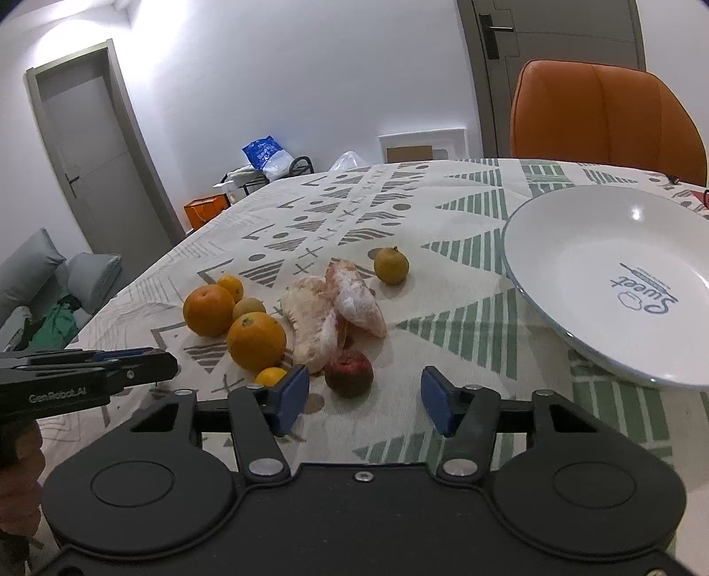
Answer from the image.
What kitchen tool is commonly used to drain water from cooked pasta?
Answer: A colander
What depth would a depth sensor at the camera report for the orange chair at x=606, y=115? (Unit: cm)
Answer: 46.6
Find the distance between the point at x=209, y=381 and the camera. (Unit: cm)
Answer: 19.9
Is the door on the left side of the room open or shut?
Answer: The door on the left is shut.
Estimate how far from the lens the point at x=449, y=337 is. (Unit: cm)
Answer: 18.1
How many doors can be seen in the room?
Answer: Two doors can be seen.
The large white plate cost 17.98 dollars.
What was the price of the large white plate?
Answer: The large white plate cost 17.98 dollars.
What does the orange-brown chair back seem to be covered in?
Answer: Leather or imitation leather
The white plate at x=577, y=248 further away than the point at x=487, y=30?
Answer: Nope.
